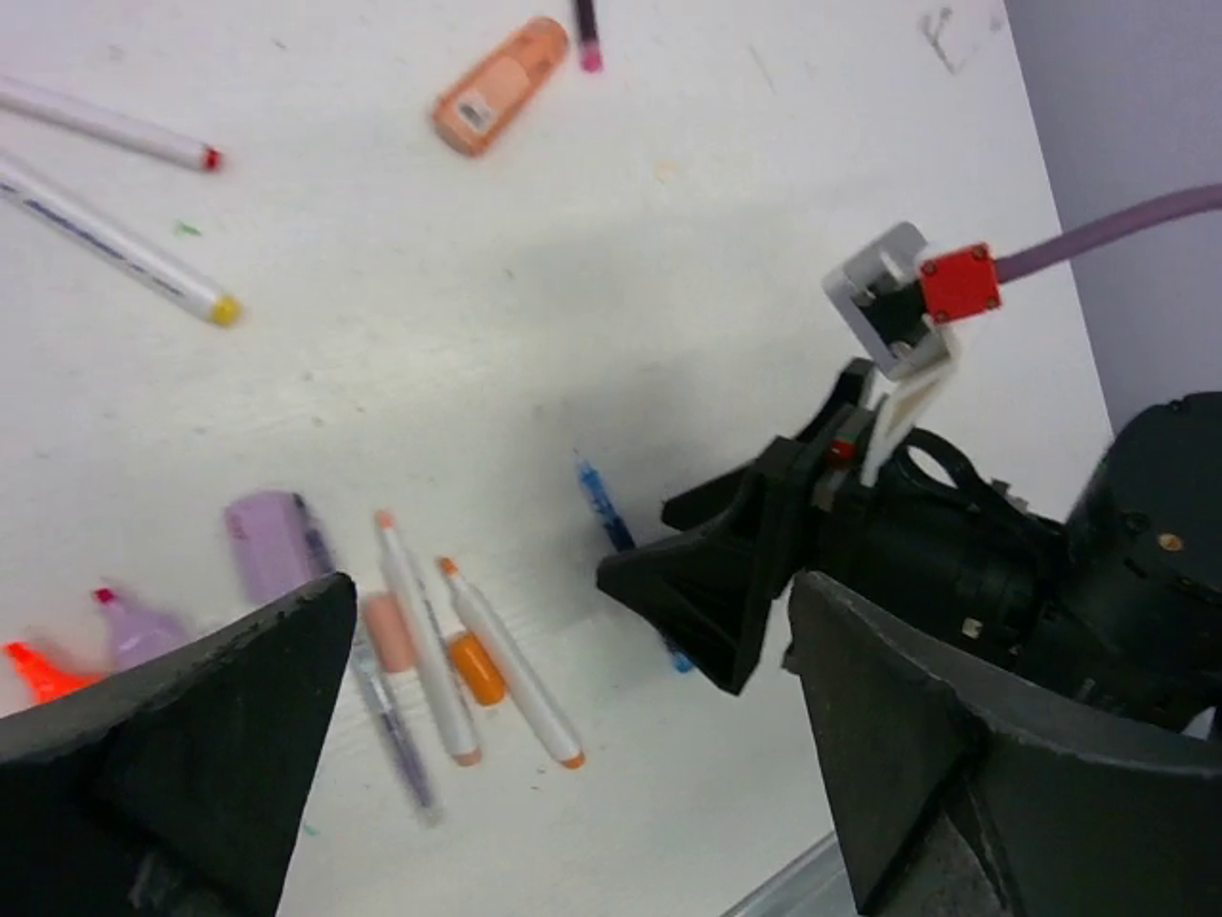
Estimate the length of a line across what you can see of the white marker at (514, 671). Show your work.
True size ≈ 11.2 cm
Edge pixels: (440, 559), (578, 766)
Size in the image = √((578 - 440)² + (766 - 559)²) = 249 px
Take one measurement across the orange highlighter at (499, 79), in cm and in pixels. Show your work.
True size ≈ 2.5 cm
Edge pixels: (480, 62), (524, 102)
Size in the image = √((524 - 480)² + (102 - 62)²) = 59 px
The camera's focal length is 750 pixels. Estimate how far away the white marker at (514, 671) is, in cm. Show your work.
Distance from the camera = focal length × true size / size in the image = 750 × 11.2 / 249 = 33.7 cm
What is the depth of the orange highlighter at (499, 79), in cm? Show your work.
Distance from the camera = focal length × true size / size in the image = 750 × 2.5 / 59 = 31.8 cm
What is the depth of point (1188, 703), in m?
0.208
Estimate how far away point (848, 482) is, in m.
0.234
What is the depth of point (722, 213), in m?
0.406
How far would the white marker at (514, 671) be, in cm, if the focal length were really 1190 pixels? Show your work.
Distance from the camera = focal length × true size / size in the image = 1190 × 11.2 / 249 = 53.5 cm
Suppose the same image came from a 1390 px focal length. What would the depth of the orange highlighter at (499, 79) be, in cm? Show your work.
Distance from the camera = focal length × true size / size in the image = 1390 × 2.5 / 59 = 58.9 cm
